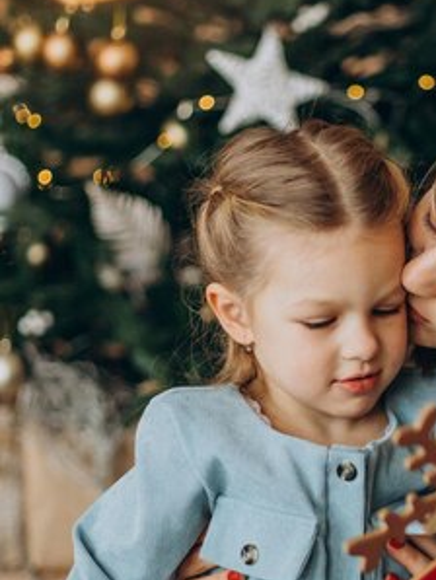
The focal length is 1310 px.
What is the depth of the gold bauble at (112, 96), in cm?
233.8
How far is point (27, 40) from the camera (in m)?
2.37
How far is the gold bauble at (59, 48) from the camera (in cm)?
235.2
